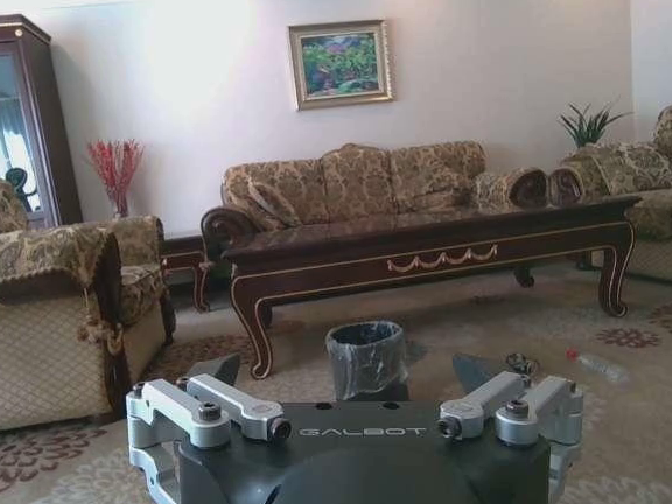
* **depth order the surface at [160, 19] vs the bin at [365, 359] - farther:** surface at [160, 19]
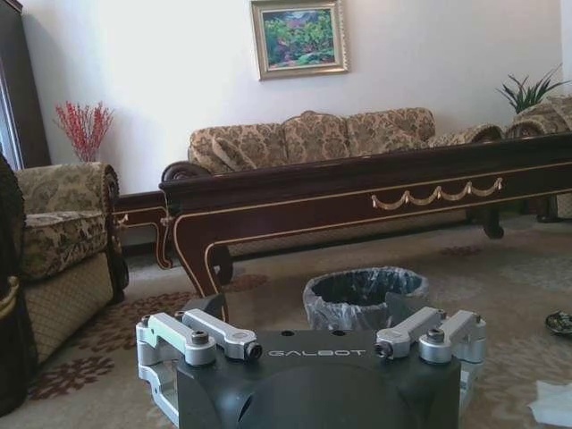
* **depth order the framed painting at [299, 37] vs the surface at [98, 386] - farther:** framed painting at [299, 37]
